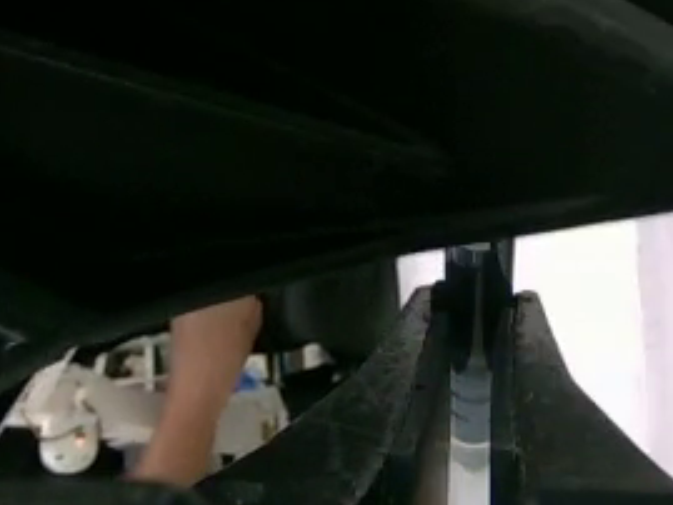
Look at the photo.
Please tell me the depth of the spot at pixel x=76, y=83 as seen from the camera. Measure in meters. Digits only. Answer: 0.101
i need the depth for the spot at pixel x=293, y=128
Measure in meters. Digits only. Answer: 0.102
Compare the spot at pixel x=466, y=181 with the spot at pixel x=499, y=298: which one is closer to the camera? Answer: spot at pixel x=466, y=181
What's the distance to the spot at pixel x=491, y=258 from the camera position? Measure in meters. Digits only. Answer: 0.128
How much distance separates the camera from the spot at pixel x=61, y=133? Measure in meters. Digits only. Answer: 0.106
Camera distance of the spot at pixel x=531, y=133? Measure in meters. Digits only. Answer: 0.098
Find the distance between the spot at pixel x=293, y=128 and the spot at pixel x=531, y=133. Measure in meters. Digits only. Answer: 0.024
